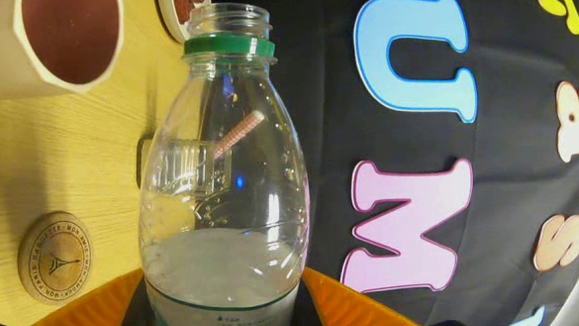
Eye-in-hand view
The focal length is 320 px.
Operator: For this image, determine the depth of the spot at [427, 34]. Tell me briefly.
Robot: Roughly 25.0 in.
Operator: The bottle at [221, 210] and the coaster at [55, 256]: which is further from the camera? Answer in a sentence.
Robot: The coaster, it's more distant.
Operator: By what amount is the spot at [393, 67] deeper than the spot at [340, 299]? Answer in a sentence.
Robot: The gap is 20.4 in.
